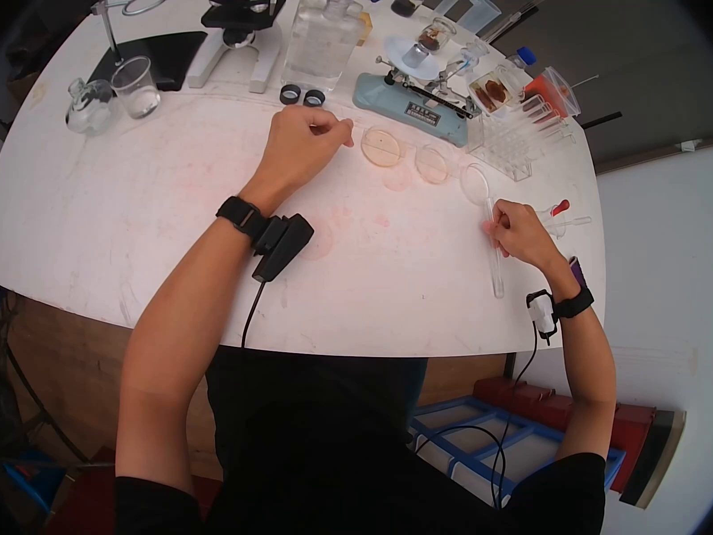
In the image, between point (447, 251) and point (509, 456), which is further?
point (509, 456)

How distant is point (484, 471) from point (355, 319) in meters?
0.781

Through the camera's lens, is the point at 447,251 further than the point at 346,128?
Yes

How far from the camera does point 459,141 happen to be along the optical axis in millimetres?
388

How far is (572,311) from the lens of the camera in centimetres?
28.0

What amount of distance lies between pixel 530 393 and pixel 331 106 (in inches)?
59.76

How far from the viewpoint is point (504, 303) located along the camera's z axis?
0.407 metres

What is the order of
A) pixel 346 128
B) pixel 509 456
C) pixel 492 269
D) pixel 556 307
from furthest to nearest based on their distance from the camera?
1. pixel 509 456
2. pixel 492 269
3. pixel 556 307
4. pixel 346 128

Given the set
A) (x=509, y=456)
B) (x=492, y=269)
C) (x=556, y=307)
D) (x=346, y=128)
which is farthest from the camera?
(x=509, y=456)

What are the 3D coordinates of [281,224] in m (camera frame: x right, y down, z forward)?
(-0.068, -0.039, 0.239)

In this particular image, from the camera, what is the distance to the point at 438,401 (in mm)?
1293

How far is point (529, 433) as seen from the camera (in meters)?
0.789

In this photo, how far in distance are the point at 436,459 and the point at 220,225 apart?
96.7 cm

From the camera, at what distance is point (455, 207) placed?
1.256 feet

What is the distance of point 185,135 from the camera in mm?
256

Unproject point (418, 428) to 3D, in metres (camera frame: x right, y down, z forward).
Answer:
(0.259, 0.679, 0.991)

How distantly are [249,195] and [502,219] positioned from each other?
1.164 ft

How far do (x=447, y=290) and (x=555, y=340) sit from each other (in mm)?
197

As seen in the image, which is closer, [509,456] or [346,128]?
[346,128]

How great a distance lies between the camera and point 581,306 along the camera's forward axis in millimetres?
273

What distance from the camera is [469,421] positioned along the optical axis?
100.9cm

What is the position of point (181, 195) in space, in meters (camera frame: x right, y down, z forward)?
(-0.194, -0.081, 0.252)

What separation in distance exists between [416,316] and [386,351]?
5.9 cm
